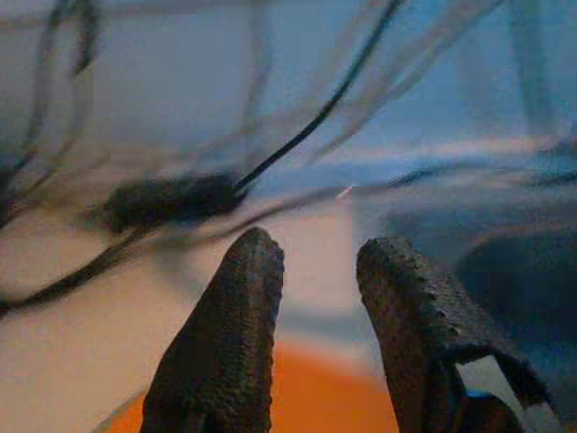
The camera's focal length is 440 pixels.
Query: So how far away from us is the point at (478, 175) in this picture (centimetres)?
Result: 45.4
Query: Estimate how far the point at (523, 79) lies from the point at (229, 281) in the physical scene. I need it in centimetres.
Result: 44.3
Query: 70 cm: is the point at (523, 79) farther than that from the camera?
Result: no
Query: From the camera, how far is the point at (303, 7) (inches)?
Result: 14.7
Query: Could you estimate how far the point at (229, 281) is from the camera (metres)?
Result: 0.079
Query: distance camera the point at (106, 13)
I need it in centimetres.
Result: 37.8
